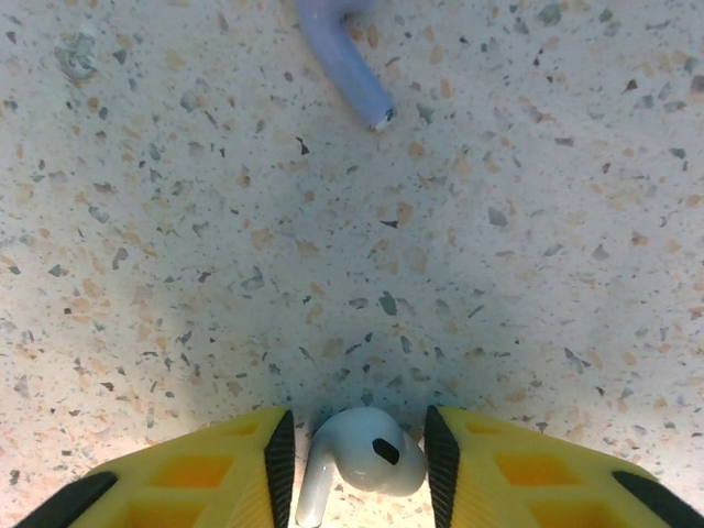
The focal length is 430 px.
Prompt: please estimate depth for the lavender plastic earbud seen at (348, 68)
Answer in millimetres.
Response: 71

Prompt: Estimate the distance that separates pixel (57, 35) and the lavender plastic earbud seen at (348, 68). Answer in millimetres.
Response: 52

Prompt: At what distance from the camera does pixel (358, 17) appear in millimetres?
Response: 73

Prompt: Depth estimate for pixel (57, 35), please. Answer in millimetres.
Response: 76

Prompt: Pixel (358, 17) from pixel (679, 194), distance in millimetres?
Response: 67

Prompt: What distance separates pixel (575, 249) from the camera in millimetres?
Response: 82

